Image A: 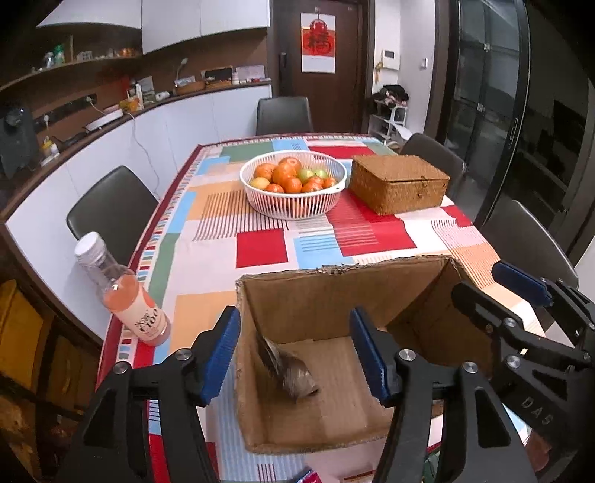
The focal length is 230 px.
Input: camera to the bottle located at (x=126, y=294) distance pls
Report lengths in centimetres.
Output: 22.2 centimeters
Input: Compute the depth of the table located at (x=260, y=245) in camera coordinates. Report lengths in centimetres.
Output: 44.3 centimeters
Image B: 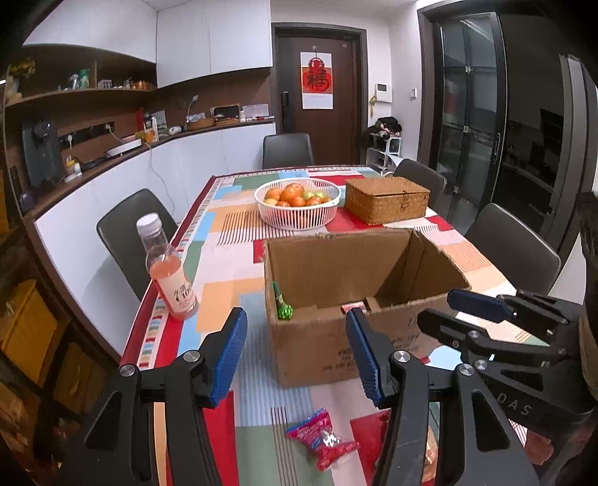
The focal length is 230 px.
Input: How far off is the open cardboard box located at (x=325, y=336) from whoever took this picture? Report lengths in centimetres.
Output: 20.6 centimeters
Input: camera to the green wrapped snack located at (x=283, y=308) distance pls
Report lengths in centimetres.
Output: 35.7 centimeters
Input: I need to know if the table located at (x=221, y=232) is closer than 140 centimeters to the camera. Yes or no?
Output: yes
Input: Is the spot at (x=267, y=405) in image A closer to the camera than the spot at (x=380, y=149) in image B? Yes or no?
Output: yes
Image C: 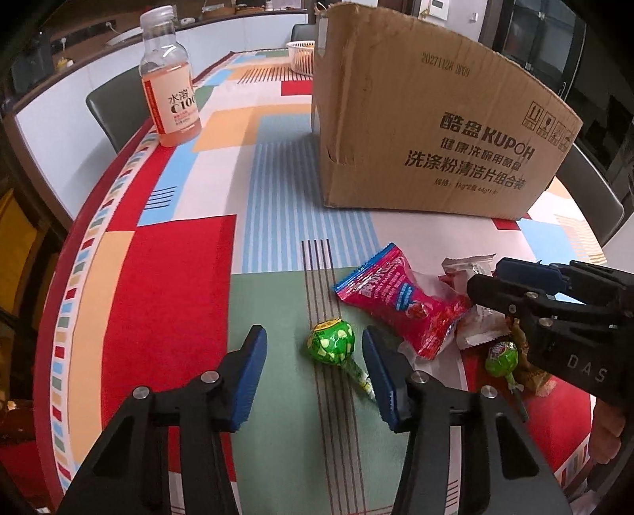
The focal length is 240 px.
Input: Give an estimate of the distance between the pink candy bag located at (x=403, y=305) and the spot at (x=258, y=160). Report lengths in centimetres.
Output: 19.6 centimeters
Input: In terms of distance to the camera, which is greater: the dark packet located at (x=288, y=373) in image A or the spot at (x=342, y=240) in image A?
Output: the spot at (x=342, y=240) in image A
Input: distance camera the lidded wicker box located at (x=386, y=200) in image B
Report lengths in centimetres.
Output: 59.6 centimeters
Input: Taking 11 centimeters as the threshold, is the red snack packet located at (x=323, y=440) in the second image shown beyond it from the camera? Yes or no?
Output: yes
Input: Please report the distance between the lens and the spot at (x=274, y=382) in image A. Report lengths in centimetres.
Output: 25.6 centimeters
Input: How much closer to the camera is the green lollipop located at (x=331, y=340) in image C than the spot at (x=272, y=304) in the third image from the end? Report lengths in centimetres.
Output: 10.7 centimeters
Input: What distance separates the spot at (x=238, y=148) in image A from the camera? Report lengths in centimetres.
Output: 87.8 centimeters
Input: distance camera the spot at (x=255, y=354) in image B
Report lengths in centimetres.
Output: 32.6 centimeters
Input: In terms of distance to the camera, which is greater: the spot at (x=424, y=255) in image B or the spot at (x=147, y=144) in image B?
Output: the spot at (x=147, y=144) in image B
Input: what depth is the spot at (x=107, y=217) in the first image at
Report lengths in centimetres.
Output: 55.5 centimeters
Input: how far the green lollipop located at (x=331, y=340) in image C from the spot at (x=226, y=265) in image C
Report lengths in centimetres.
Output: 9.1 centimeters
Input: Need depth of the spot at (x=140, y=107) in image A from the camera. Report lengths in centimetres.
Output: 108.0 centimeters
